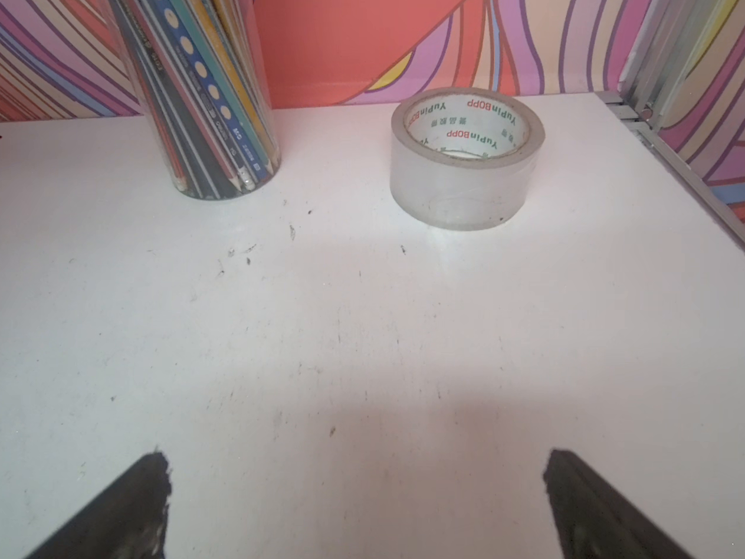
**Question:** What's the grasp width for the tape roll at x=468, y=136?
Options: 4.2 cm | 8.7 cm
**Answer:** 8.7 cm

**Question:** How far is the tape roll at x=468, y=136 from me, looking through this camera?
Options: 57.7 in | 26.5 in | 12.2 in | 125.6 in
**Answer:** 12.2 in

